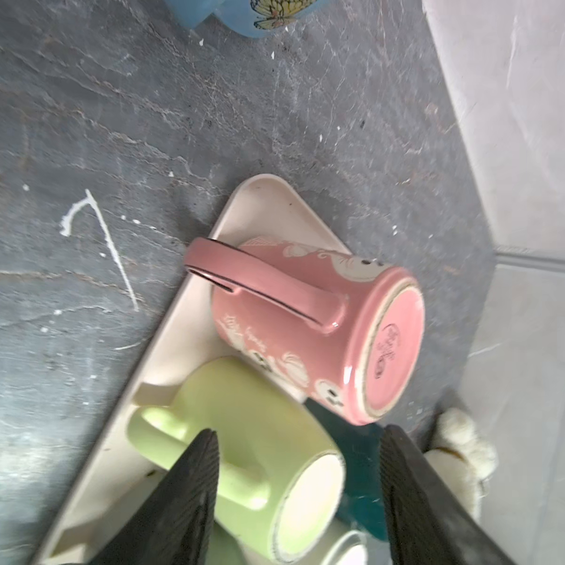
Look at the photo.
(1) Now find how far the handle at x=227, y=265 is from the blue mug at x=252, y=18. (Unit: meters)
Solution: 0.140
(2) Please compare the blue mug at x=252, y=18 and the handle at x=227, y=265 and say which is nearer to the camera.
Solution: handle
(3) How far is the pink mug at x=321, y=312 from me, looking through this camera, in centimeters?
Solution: 15.2
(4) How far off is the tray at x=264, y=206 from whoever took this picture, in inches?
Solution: 9.6
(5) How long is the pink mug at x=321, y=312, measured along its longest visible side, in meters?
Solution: 0.136
